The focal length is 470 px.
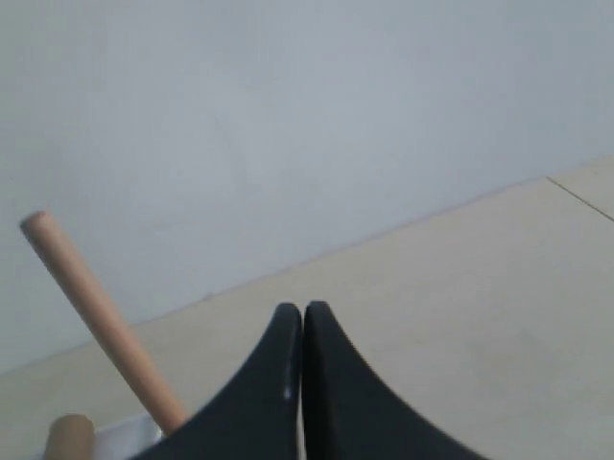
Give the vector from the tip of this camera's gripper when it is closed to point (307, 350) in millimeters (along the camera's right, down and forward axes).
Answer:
(1, -4, -25)

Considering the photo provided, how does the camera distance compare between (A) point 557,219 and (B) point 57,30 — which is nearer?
(B) point 57,30

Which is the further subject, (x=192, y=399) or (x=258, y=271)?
(x=258, y=271)

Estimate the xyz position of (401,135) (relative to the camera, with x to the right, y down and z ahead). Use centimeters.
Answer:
(14.6, -11.3, 72.0)

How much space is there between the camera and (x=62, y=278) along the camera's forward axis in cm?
38.0

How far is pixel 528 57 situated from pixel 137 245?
65.3 cm

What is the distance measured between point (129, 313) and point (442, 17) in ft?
2.214

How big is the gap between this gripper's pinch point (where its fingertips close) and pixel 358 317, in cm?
53.8

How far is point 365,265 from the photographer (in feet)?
2.433

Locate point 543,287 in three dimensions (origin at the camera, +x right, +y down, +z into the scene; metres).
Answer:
(0.284, 0.094, 0.571)

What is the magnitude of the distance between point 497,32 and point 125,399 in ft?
2.402

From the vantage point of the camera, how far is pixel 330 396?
0.076 meters

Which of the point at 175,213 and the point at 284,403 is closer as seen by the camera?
the point at 284,403

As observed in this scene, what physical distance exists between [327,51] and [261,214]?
267 millimetres

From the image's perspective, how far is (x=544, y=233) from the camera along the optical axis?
65.8 cm

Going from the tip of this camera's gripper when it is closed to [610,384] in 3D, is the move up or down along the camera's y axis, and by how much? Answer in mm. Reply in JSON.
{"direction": "down", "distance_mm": 129}

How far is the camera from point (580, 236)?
626 mm

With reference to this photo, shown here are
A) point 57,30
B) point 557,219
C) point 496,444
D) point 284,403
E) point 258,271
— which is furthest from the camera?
point 258,271

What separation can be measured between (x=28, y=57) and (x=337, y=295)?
1.721 ft

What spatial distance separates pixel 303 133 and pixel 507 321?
370 millimetres

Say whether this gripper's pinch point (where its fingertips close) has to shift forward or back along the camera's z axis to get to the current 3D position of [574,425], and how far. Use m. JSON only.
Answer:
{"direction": "forward", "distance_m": 0.297}

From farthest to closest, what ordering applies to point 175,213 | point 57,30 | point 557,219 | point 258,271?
point 258,271 > point 175,213 > point 557,219 > point 57,30

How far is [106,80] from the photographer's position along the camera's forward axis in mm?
638

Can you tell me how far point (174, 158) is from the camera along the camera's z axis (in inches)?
27.41

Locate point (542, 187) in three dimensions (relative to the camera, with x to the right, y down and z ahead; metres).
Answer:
(0.376, -0.036, 0.758)

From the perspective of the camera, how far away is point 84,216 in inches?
28.42

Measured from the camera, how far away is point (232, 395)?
0.248ft
